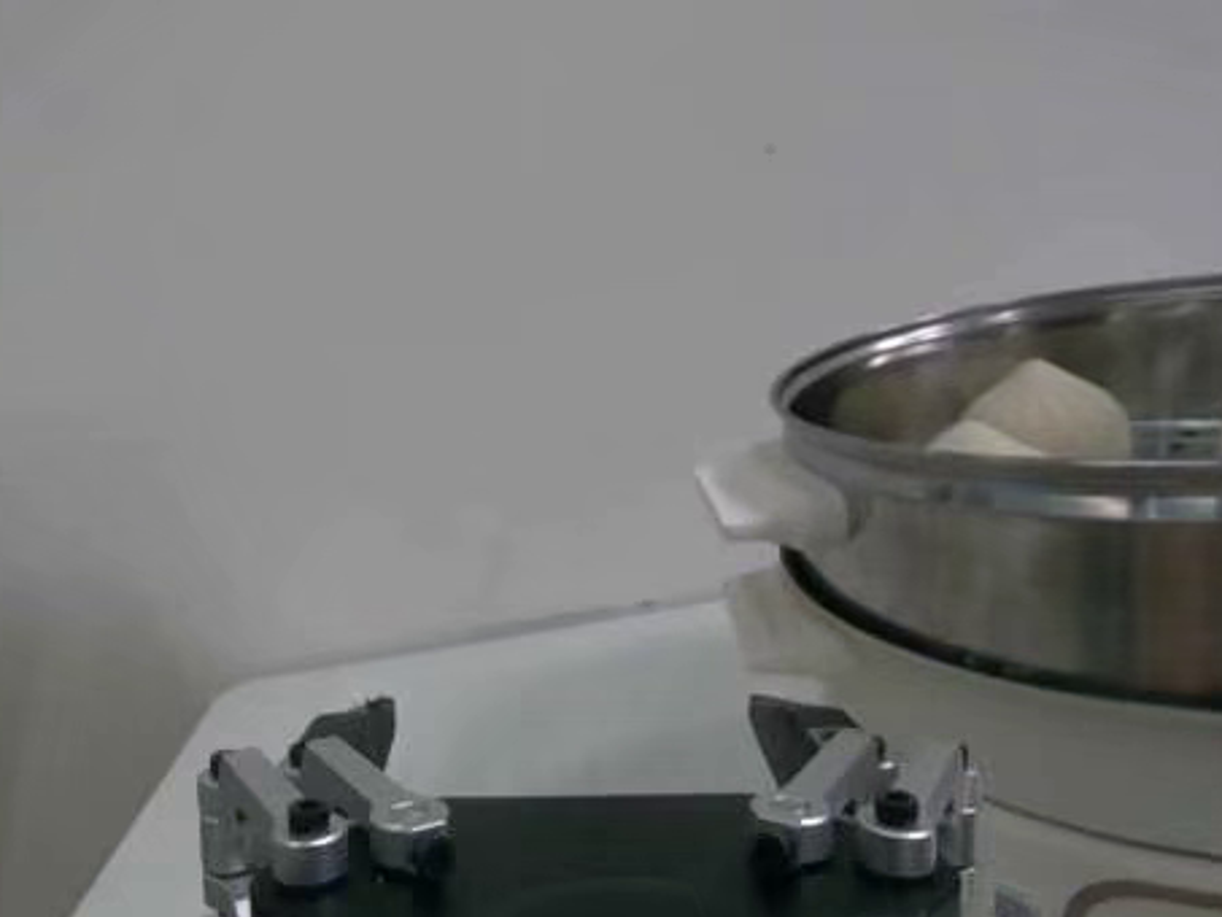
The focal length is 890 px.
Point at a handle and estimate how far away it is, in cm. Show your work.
Position in the image: (775, 505)
Edges: (715, 522), (827, 483)
Span in pixels = sqrt((827 - 715)^2 + (522 - 483)^2) = 119 px
True span: about 4.2 cm
Depth = focal length * true span / span in pixels = 890 * 4.2 / 119 = 31.4 cm
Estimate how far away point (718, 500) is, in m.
0.348
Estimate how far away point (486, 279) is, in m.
0.636
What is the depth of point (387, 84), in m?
0.597
